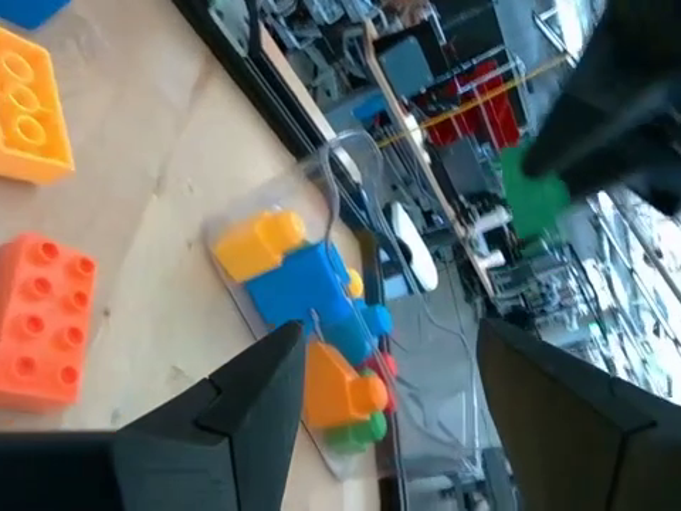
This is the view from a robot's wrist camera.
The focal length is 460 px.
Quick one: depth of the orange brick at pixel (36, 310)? The depth is 17.2 centimetres.
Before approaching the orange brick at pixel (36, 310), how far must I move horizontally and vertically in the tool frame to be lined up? Move 12.8 centimetres to the left and 2.3 centimetres down.
